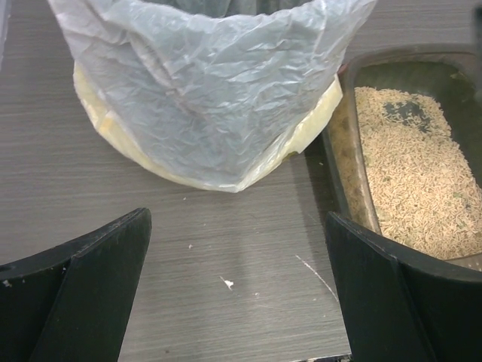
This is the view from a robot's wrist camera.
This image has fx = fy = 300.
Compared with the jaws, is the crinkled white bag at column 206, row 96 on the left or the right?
Left.
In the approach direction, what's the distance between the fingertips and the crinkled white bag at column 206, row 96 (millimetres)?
76 mm.
